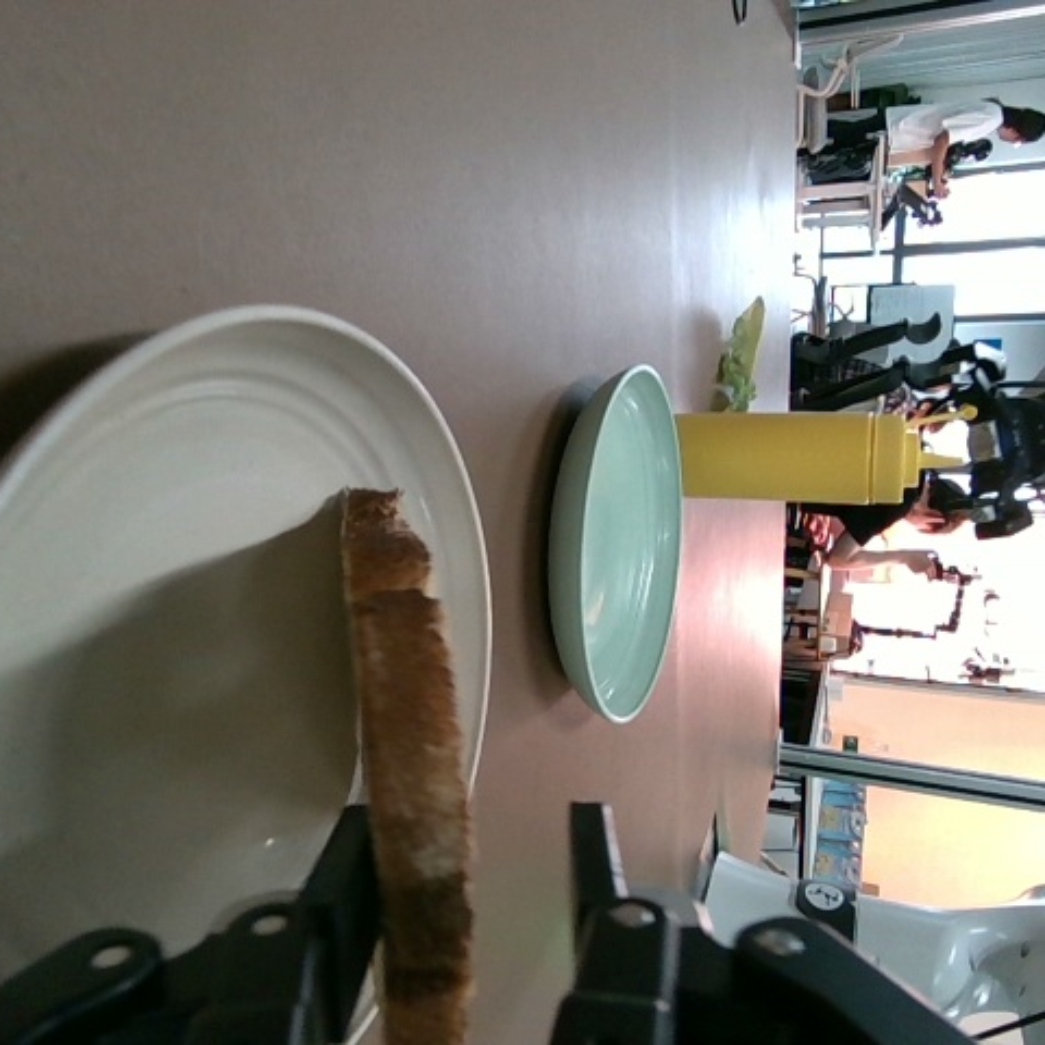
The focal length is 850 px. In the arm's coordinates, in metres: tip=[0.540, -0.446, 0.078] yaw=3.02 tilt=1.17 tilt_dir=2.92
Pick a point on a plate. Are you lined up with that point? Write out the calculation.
Plate: pixel (116, 734)
Going straight down, the gripper lands at: (175, 783)
Error right in the picture ≈ -0.014 m
Error up in the picture ≈ 0.018 m
Picture right, in the arm's axes = (cos(yaw), sin(yaw)) = (cos(3.02), sin(3.02)) = (-0.993, 0.121)
Picture up, in the arm's axes = (-sin(yaw), cos(yaw)) = (-0.121, -0.993)
Move = error right · picture right + error up · picture up = -0.014 · (-0.993, 0.121) + 0.018 · (-0.121, -0.993) = (0.012, -0.020) m
New position = tip + move = (0.540, -0.446) + (0.012, -0.020) = (0.552, -0.466) m
Length of the move = √(0.012² + (-0.020)²) = 0.023 m
Lined up (within 0.02 m)? 0.023 ≥ 0.02, so no
